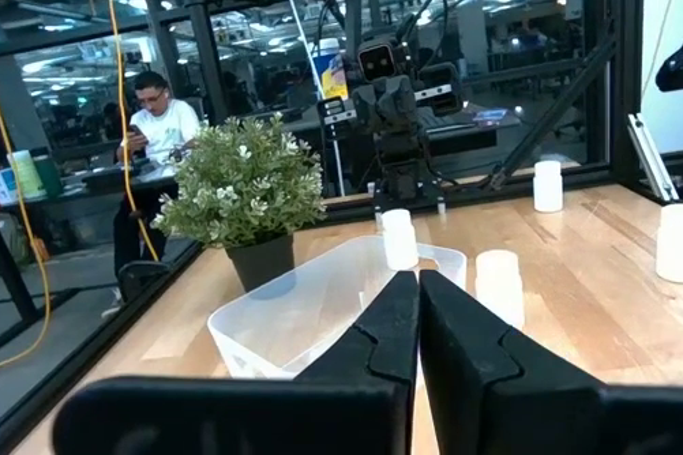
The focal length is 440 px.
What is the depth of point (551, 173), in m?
0.647
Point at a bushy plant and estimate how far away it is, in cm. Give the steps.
Position in the image: (247, 176)
Endpoints: (179, 184), (321, 180)
Size in the image = √((321 - 179)² + (184 - 180)²) = 142 px
True size ≈ 15.7 cm
Depth = focal length · true size / size in the image = 440 · 15.7 / 142 = 48.6 cm
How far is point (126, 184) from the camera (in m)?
1.875
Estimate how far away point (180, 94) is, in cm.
309.4
